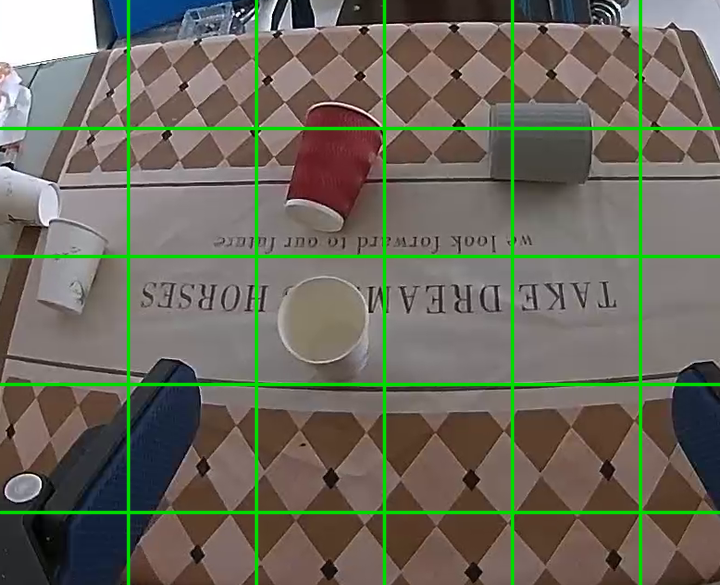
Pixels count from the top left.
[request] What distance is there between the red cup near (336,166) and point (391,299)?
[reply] 13.8 centimeters
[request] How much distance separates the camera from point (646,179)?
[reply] 56.1 centimeters
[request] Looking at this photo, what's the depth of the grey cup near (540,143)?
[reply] 51.4 centimeters
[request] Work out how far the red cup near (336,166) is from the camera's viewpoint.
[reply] 53.8 centimeters
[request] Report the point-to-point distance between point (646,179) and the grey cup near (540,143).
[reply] 15.0 centimeters
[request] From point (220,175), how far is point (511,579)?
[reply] 51.0 centimeters
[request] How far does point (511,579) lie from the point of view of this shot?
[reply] 42.6 centimeters
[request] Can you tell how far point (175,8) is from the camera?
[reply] 115.4 centimeters
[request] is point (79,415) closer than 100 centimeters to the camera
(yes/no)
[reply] yes
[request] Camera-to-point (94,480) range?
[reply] 8.3 centimeters
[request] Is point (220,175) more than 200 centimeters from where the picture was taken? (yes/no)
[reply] no
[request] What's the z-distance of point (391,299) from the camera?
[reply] 54.5 centimeters
